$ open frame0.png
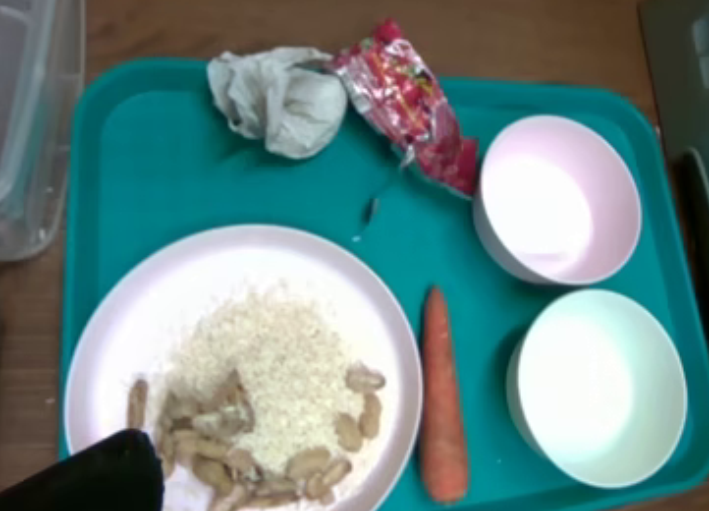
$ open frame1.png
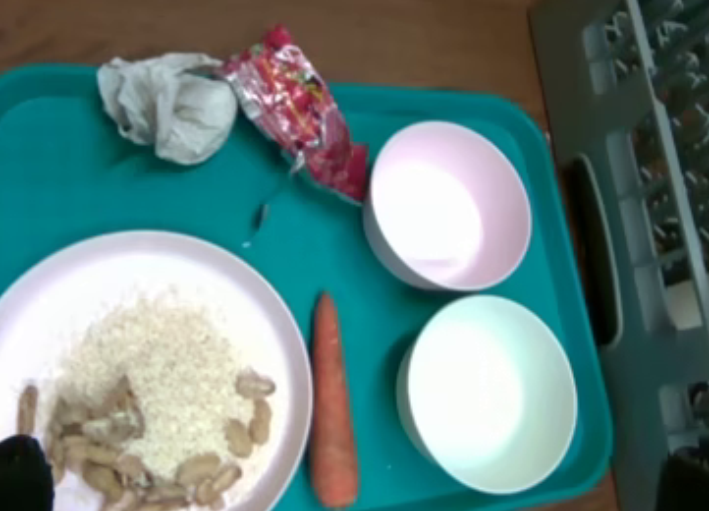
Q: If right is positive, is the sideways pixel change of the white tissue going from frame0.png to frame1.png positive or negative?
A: Negative.
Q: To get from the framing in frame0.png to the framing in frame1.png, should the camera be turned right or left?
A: Right.
